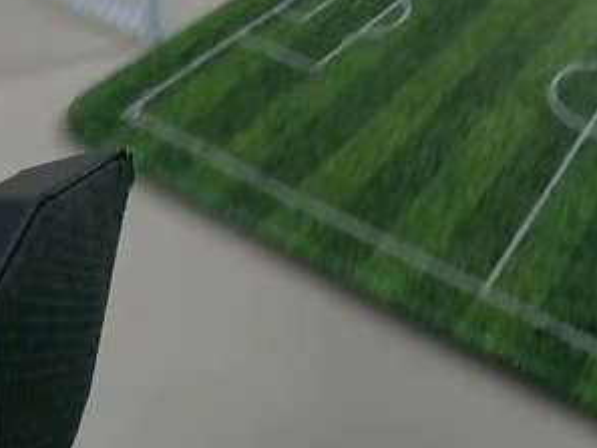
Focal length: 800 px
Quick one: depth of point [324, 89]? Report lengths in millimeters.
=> roughly 220 mm
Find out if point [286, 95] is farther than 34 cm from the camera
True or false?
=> false
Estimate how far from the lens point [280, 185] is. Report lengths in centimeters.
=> roughly 19.2 cm
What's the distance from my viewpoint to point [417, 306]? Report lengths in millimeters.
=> roughly 166 mm
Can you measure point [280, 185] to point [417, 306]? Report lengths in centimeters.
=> roughly 4.7 cm
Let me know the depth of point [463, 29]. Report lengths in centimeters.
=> roughly 24.5 cm
